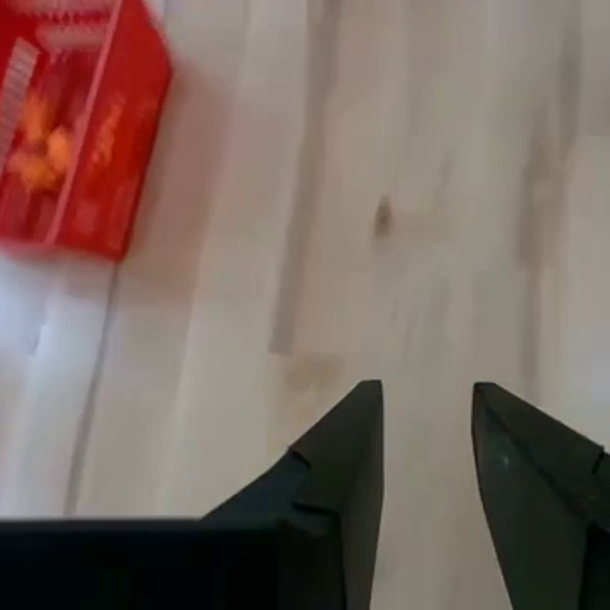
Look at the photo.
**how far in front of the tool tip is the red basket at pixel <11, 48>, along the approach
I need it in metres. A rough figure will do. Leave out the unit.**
0.24

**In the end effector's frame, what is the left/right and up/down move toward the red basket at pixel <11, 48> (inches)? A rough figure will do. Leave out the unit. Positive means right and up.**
(-9, 4)

